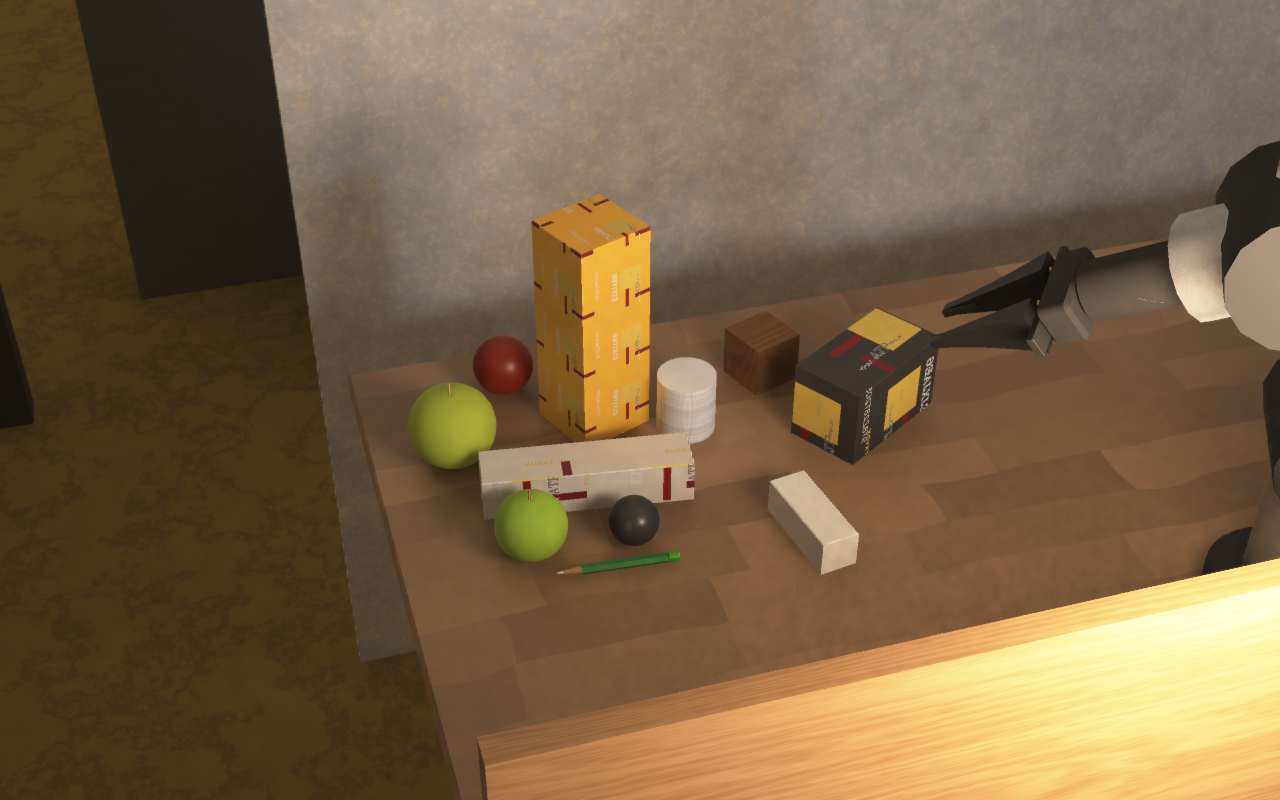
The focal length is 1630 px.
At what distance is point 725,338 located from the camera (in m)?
1.543

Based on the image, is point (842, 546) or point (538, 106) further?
point (538, 106)

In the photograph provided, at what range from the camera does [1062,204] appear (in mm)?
2137

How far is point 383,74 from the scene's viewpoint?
5.756 feet

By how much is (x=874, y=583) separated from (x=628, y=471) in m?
0.227

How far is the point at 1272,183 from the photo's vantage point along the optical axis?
39.86 inches

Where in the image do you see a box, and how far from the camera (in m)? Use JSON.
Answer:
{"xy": [863, 385], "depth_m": 1.419}

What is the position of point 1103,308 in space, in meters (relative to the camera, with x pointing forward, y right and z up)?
(1.112, 0.317, 0.062)

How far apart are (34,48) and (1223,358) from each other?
308.5 cm

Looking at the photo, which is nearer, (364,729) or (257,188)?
(364,729)

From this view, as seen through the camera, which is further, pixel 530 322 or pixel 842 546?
pixel 530 322

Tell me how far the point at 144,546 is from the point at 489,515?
1.226 meters

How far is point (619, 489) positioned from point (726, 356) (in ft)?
0.723

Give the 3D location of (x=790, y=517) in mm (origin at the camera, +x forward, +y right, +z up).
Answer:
(1366, 126, -99)

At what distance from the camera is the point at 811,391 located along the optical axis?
1446 millimetres

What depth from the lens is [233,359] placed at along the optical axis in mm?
2827

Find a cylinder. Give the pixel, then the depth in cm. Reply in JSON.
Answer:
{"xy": [686, 398], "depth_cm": 144.7}

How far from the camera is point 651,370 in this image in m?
1.568

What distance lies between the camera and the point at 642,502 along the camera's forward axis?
135.0 cm
